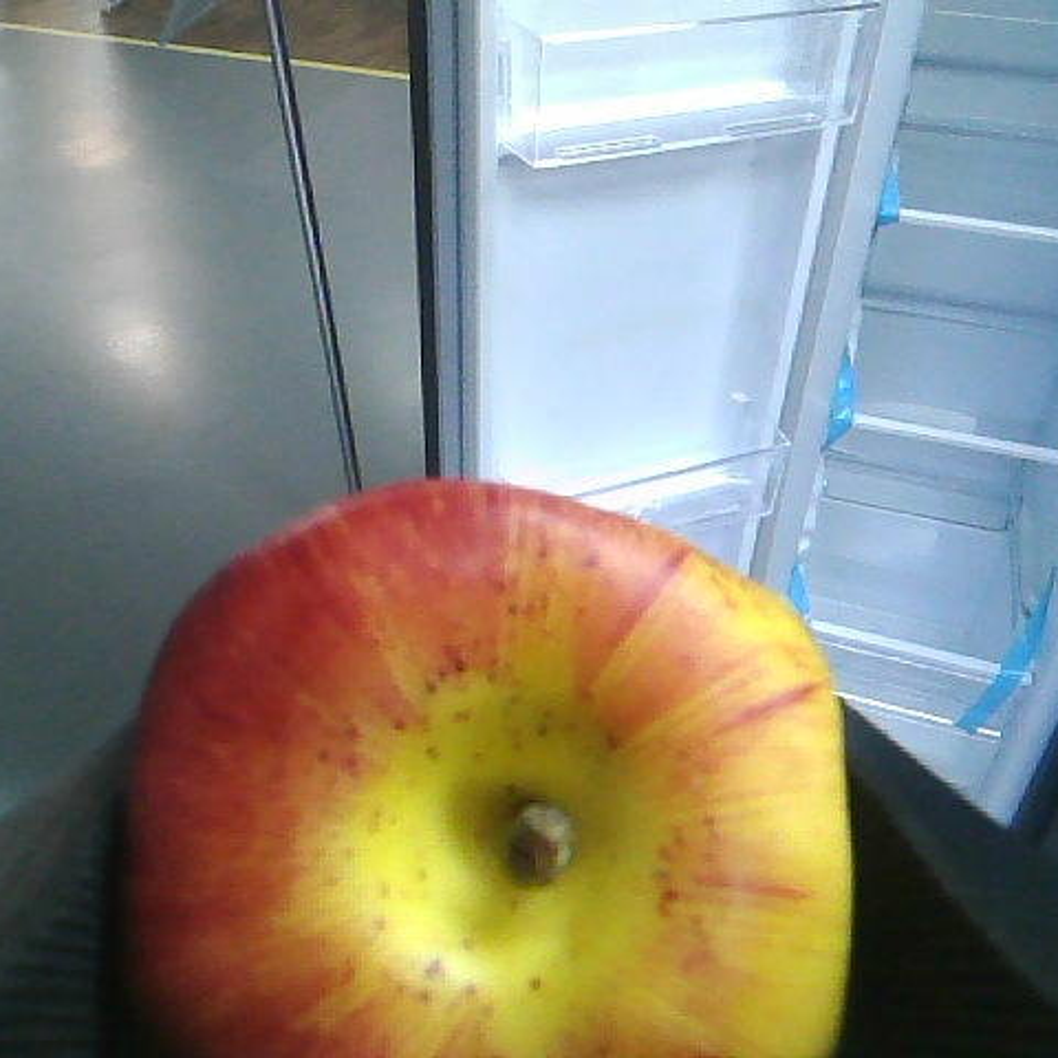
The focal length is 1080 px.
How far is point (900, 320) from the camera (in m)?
1.551
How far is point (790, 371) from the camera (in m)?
1.032
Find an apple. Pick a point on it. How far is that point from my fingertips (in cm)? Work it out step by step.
Where the fingertips would meet: at (512, 765), depth ≈ 12.0 cm
Apple: at (492, 772), depth ≈ 9.0 cm
Ahead = object depth - fingertip depth = 9.0 - 12.0 = -3.0 cm
Right of the fingertips ≈ -0.2 cm
Down from the fingertips ≈ -0.7 cm
Distance = sqrt(ahead^2 + right^2 + down^2) = sqrt((-3.0)^2 + (-0.2)^2 + (-0.7)^2) = 3.1 cm
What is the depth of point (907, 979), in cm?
6.6
